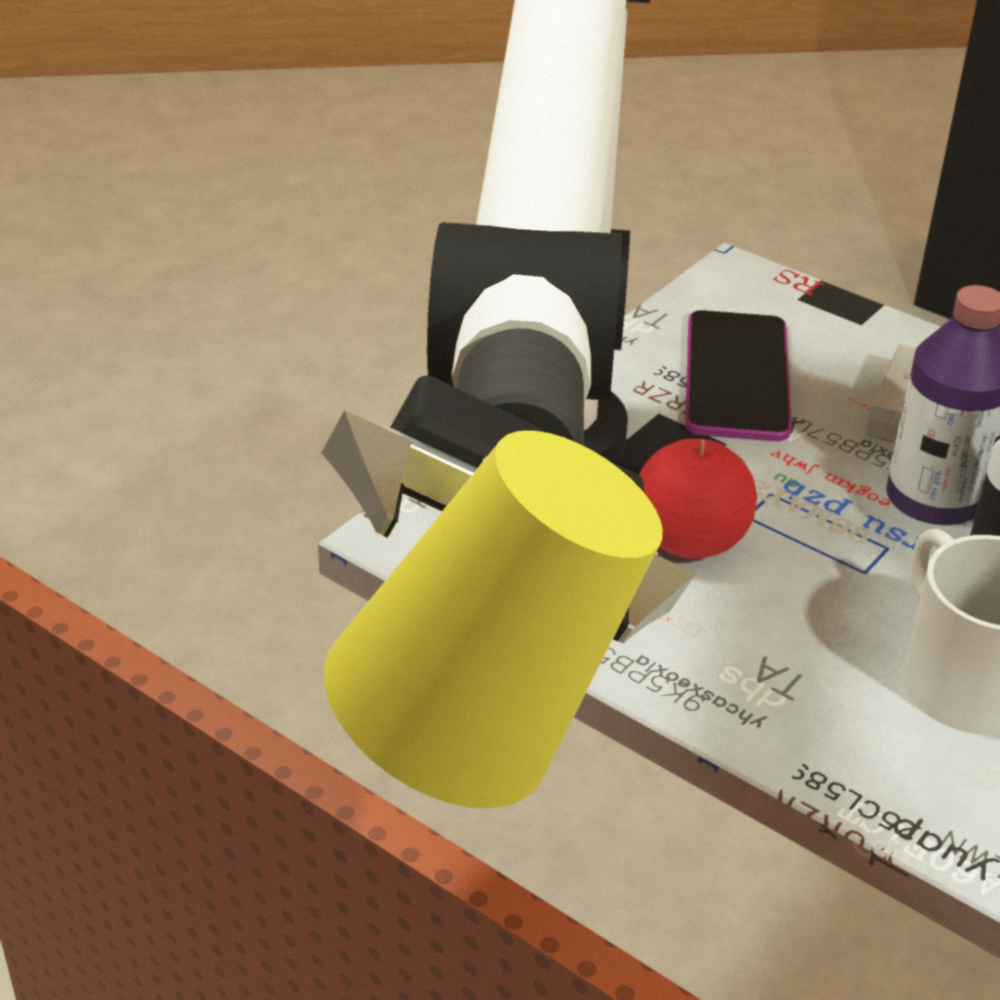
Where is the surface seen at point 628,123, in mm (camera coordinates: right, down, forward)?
(262, -768, 3509)

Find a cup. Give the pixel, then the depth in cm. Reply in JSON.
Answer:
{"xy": [495, 623], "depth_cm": 56.5}

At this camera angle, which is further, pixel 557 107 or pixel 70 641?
pixel 557 107

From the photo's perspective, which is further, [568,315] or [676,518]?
[676,518]

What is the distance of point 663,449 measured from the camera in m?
1.10

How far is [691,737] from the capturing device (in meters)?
0.99

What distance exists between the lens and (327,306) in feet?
9.67

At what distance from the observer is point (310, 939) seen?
0.77m

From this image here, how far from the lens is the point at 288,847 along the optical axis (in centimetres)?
74.3

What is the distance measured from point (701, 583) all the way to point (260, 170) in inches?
94.27

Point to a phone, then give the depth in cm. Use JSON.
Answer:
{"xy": [737, 376], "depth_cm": 126.7}

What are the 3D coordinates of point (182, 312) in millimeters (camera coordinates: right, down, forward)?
(-540, -319, 2921)

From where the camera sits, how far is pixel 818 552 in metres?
1.13

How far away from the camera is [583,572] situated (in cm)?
55.6

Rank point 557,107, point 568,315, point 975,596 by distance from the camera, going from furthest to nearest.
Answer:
1. point 975,596
2. point 557,107
3. point 568,315

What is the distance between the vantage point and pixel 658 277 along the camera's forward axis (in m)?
3.05

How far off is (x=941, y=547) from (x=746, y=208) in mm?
2327

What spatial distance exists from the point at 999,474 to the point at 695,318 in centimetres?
34.8

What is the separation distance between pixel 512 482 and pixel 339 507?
6.496 feet
